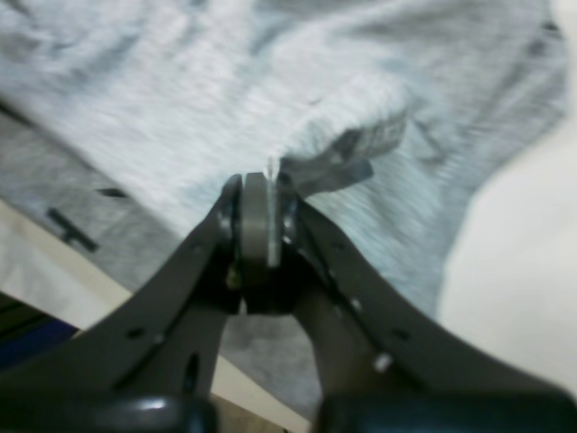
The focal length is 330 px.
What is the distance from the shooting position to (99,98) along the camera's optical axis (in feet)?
0.54

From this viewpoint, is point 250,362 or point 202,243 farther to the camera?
point 250,362

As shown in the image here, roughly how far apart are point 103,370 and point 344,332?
0.04 m

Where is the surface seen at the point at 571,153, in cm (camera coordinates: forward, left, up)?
(17.3, -14.9, 3.3)

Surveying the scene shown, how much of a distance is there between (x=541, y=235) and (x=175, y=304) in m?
0.19

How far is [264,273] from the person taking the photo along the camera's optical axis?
0.305 feet

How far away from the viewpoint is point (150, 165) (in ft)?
0.52

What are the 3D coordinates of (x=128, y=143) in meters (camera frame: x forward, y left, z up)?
(0.161, 0.079, 0.036)

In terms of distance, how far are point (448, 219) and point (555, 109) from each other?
0.07 meters

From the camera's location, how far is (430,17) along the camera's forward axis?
154 millimetres

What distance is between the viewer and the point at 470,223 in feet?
0.57

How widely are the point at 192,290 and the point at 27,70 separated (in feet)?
0.54

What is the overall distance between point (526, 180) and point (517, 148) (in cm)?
2.1

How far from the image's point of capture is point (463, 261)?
7.03 inches

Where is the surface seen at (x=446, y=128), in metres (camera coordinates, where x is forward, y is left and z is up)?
(0.159, -0.076, 0.042)

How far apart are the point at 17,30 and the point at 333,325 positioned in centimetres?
20.6

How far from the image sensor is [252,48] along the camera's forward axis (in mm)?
159

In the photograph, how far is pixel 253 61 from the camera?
0.16 m

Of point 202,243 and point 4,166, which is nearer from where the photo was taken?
point 202,243

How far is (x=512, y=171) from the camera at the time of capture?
173 millimetres
